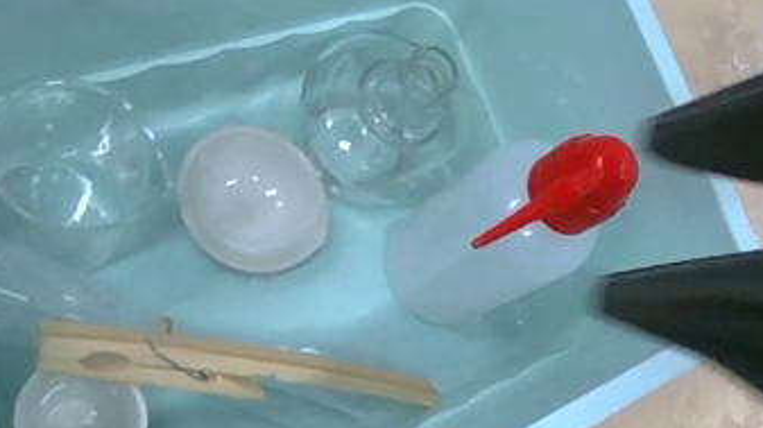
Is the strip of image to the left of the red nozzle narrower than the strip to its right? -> No.
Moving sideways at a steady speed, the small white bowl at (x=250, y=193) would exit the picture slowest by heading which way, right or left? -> Right.
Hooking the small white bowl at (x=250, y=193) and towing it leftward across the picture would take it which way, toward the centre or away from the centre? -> Away from the centre.
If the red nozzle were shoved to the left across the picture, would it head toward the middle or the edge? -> The middle.
